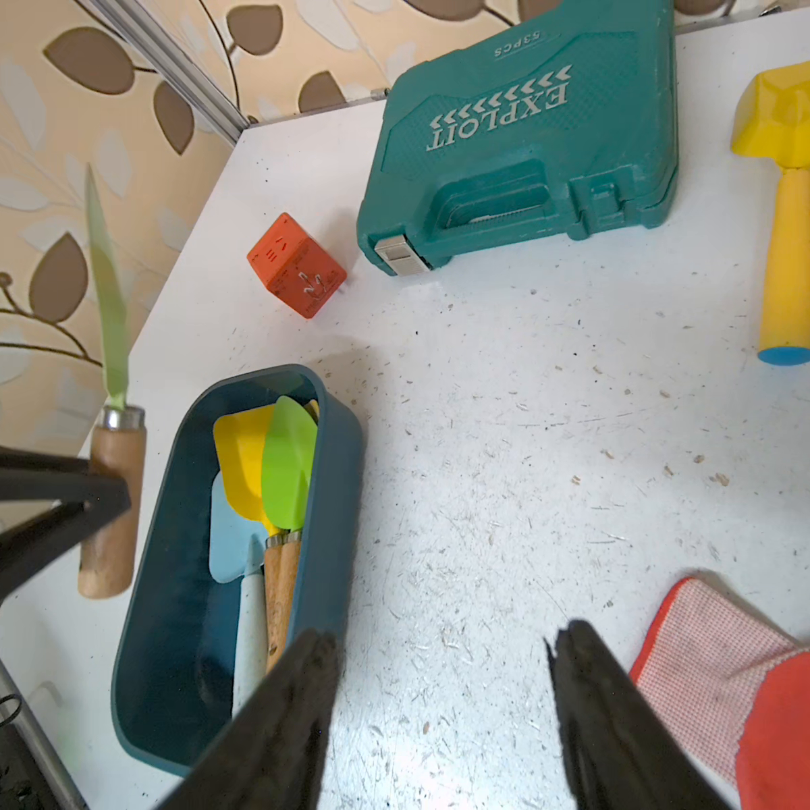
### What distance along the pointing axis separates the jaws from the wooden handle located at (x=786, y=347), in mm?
157 mm

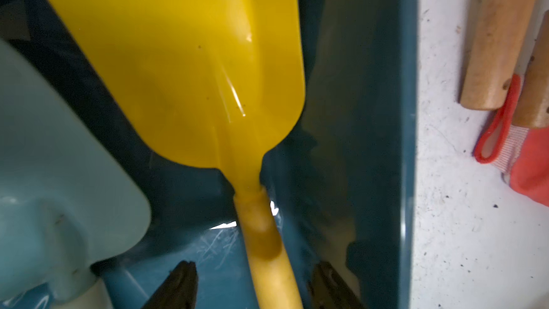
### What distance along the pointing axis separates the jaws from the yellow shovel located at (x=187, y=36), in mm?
21 mm

